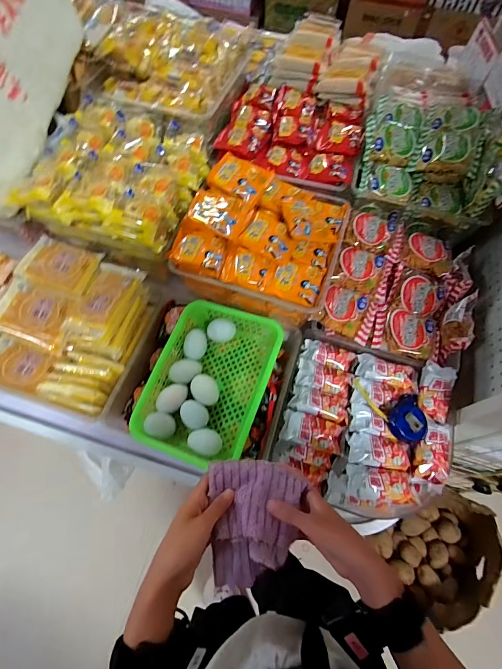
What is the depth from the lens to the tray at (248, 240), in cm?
67.5
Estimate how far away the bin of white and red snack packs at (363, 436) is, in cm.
61.1
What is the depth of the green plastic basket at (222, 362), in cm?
59.5
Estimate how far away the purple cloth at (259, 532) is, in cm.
37.9
